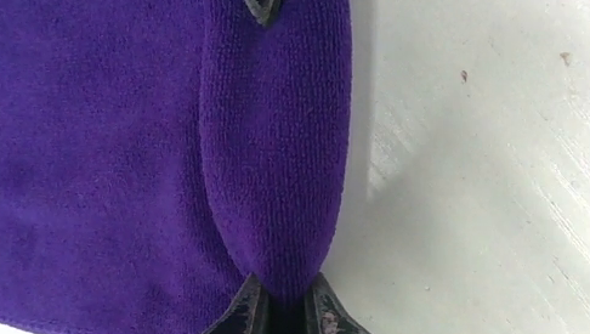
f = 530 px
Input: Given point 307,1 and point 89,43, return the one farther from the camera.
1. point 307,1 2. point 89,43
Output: 2.
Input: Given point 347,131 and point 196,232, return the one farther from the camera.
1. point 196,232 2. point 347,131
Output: 1.
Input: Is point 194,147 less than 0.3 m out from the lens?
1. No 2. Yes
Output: 2.
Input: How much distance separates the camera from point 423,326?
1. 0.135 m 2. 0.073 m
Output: 1.
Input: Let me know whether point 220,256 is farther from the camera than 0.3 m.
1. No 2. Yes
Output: 1.
